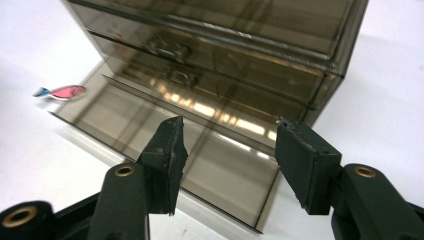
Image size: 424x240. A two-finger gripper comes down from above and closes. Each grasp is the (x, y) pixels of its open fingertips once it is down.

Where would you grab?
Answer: [[52, 112], [64, 78]]

